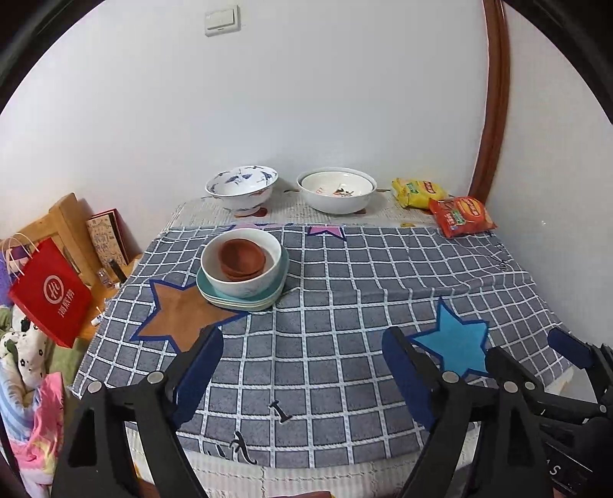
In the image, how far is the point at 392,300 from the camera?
348 mm

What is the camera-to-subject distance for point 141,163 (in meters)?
0.545

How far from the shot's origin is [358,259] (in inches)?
17.06

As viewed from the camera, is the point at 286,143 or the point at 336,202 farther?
the point at 286,143

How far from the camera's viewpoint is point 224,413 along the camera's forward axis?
235 mm

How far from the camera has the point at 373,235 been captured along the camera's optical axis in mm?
476

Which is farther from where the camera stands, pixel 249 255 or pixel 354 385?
pixel 249 255

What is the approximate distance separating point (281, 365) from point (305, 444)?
109 millimetres

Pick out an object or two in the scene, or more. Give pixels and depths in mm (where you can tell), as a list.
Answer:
- worktop [345,307]: 343 mm
- blue-patterned bowl [241,188]
- white serving bowl [337,192]

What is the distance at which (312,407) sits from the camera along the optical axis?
0.796 ft

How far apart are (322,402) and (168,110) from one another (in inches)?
28.80

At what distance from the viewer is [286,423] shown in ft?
0.747

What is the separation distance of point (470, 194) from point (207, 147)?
881mm

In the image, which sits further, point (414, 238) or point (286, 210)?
point (286, 210)

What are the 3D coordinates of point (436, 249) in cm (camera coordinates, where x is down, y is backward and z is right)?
(-3.7, -44.9, 28.9)

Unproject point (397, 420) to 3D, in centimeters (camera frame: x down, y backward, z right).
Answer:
(18.4, -22.1, 11.3)

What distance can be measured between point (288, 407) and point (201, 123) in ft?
2.157

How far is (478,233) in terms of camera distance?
19.68 inches
